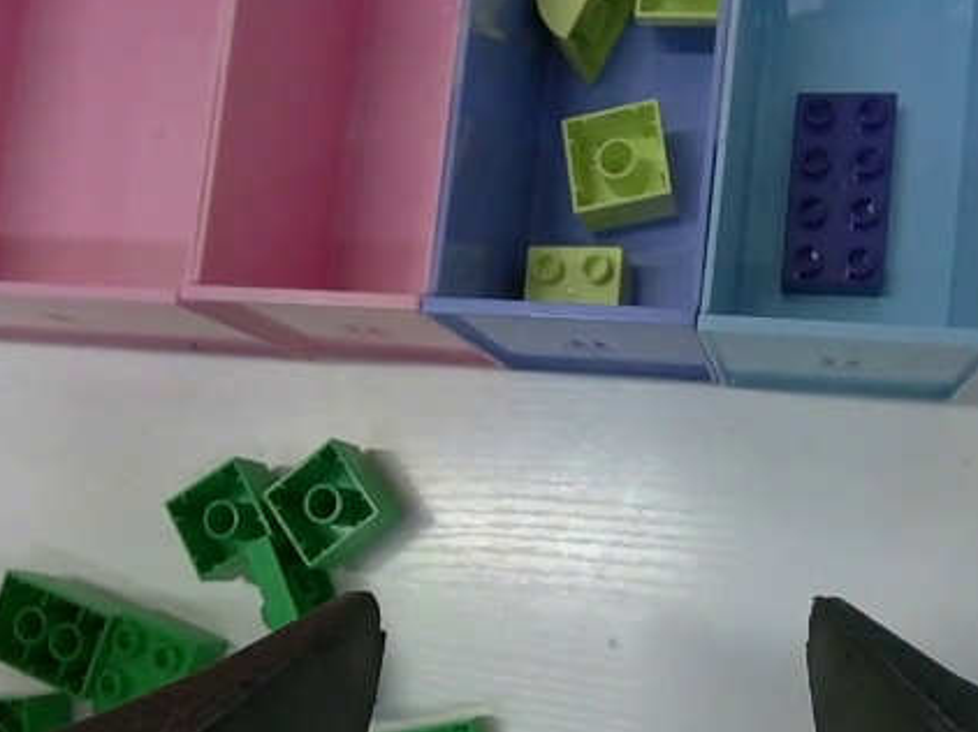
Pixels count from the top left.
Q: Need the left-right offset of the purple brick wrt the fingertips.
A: Right 2.8 in
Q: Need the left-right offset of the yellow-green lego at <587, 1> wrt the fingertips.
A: Left 0.3 in
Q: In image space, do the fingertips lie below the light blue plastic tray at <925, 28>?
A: Yes
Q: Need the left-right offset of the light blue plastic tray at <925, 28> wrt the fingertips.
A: Right 4.0 in
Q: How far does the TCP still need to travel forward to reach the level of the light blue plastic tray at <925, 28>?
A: 8.9 in
